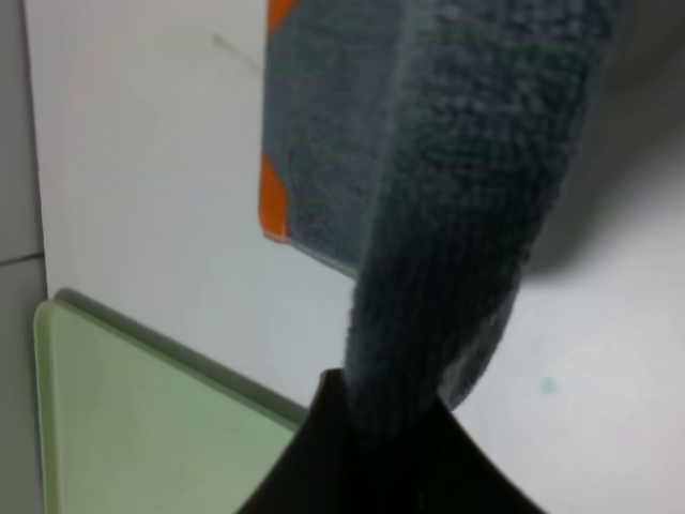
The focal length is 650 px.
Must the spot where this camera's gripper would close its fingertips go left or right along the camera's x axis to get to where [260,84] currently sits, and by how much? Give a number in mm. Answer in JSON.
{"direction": "left", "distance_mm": 51}

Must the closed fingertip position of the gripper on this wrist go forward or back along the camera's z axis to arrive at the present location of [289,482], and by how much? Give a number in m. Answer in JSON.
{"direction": "back", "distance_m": 0.038}

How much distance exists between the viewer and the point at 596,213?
26.3 cm

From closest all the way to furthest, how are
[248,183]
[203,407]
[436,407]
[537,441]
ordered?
[436,407]
[537,441]
[248,183]
[203,407]

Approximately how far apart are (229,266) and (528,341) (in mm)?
190

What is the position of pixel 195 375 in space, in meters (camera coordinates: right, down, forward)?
(-0.104, 0.077, 0.439)

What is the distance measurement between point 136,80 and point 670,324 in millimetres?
331

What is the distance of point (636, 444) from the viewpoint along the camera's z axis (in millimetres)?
277

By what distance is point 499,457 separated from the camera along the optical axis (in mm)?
318

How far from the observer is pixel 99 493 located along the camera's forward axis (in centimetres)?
55.2

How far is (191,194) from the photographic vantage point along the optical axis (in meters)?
0.405

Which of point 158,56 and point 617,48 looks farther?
point 158,56

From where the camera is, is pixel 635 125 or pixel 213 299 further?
pixel 213 299

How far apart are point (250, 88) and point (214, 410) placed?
212 mm

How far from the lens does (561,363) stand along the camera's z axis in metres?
0.288

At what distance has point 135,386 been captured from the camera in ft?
1.582

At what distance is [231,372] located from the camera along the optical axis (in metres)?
0.423

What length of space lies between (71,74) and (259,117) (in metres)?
0.173

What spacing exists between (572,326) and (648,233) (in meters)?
0.051

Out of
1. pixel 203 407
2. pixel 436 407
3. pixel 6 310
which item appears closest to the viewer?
pixel 436 407

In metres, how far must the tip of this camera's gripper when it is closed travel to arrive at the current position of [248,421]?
0.309

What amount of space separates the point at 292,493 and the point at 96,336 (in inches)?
17.88

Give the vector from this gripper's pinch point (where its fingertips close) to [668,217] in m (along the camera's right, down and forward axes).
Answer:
(0.118, -0.047, 0.125)

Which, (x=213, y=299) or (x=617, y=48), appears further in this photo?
(x=213, y=299)

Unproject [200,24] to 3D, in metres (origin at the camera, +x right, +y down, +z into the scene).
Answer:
(-0.083, -0.133, 0.366)

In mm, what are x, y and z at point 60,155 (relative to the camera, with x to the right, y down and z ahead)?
(-210, -77, 477)

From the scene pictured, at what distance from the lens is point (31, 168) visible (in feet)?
1.639
